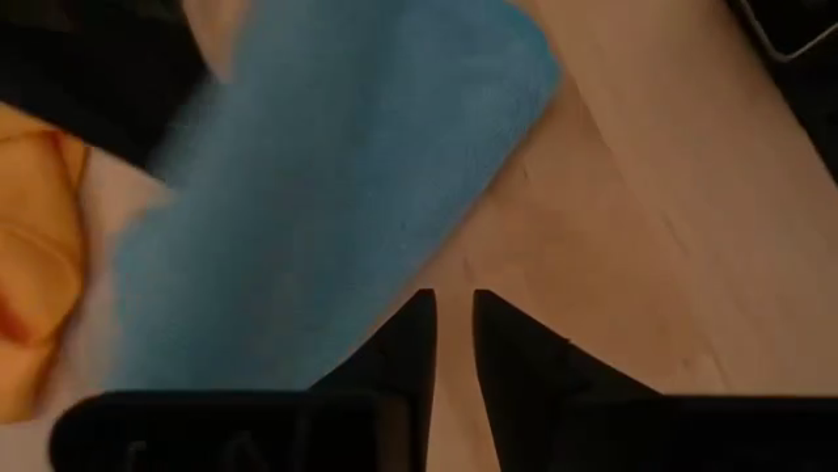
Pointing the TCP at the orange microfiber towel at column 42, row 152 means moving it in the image up.
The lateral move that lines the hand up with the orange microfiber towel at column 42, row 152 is 20.5 cm left.
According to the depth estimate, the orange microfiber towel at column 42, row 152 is 21.5 cm from the camera.
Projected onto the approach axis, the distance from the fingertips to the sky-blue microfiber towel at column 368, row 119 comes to 9.2 cm.
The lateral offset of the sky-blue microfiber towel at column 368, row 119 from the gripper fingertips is 3.4 cm left.
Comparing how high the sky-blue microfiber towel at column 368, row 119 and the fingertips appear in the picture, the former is higher.
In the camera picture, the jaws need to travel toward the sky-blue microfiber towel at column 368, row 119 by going up.
